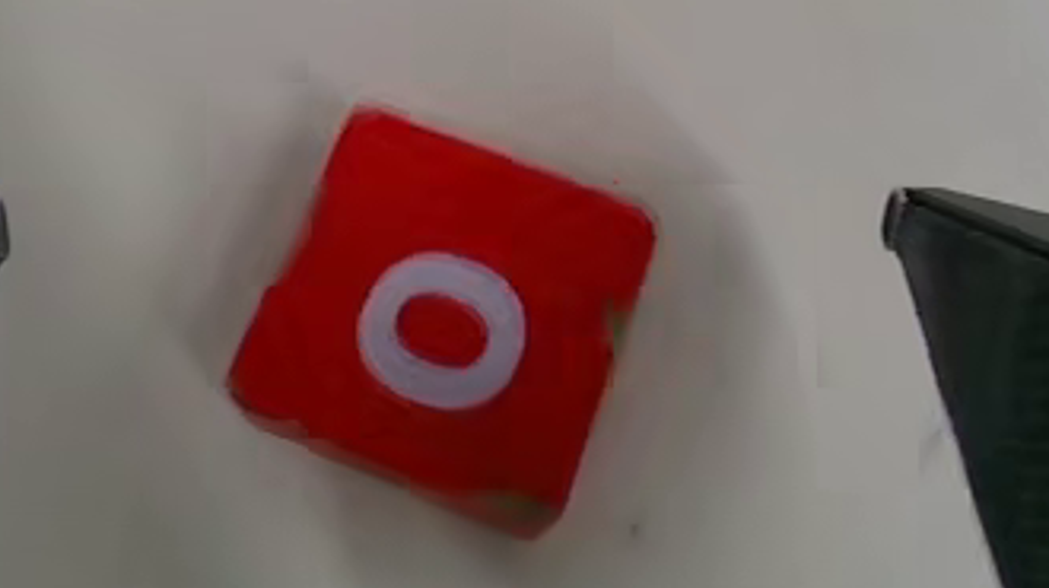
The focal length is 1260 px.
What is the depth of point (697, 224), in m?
0.138
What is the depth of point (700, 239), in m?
0.137
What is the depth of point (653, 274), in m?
0.136
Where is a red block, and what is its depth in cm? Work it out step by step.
Position in the image: (433, 332)
Edge pixels: (382, 475), (513, 161)
Size in pixels = √((513 - 382)² + (475 - 161)²) = 340 px
Actual size ≈ 3.4 cm
Depth = focal length × actual size / size in pixels = 1260 × 3.4 / 340 = 12.6 cm
